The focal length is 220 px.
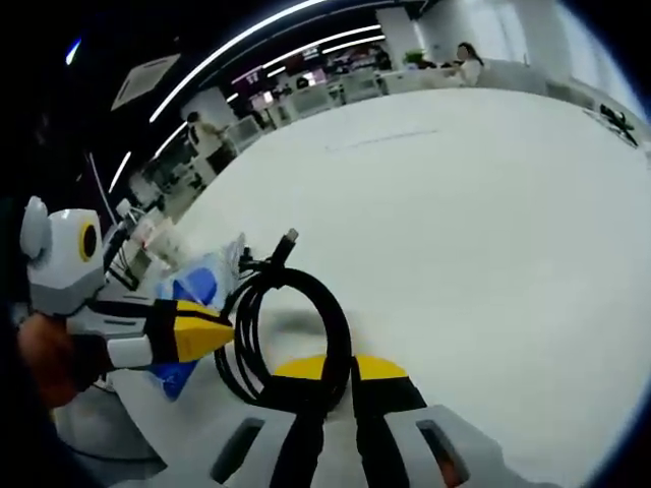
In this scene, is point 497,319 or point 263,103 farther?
point 263,103

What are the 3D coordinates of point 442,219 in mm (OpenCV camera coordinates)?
(106, -34, 191)

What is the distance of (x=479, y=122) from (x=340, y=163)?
0.33 meters

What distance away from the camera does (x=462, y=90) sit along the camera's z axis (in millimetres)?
575

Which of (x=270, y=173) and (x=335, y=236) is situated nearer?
(x=335, y=236)

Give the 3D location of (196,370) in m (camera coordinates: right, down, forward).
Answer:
(-0.147, 0.124, 0.170)

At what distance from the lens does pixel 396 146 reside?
333mm

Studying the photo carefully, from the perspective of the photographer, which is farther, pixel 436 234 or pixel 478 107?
pixel 478 107

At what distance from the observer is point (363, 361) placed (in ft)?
0.30

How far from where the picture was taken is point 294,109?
218.2 cm

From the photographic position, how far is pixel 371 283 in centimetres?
17.5

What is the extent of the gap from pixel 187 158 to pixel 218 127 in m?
1.39

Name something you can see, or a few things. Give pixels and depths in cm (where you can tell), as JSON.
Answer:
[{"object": "coiled black cable", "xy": [290, 330]}, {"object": "white table", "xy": [488, 224], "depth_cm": 16.6}, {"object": "blue-and-white packet", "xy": [198, 295]}]

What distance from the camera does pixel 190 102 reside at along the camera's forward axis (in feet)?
8.95

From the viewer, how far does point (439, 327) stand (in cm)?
12.9

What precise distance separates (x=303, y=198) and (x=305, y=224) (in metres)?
0.07

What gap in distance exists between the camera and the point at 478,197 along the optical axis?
0.630 ft

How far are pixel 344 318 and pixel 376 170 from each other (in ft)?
0.80
